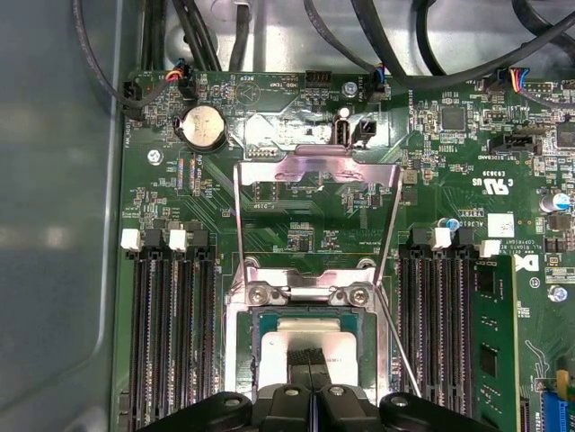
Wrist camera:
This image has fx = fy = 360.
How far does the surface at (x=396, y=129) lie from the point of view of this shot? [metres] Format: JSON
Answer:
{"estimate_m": 0.176}
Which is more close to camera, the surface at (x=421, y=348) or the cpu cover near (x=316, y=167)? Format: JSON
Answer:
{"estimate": "cpu cover near (x=316, y=167)"}
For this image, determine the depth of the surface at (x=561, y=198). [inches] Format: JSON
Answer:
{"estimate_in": 6.5}
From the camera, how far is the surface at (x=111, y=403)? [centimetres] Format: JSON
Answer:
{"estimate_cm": 16.2}
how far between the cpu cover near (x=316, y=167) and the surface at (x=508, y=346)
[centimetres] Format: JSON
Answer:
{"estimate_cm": 10.3}
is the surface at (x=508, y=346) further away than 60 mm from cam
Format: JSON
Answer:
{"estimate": true}
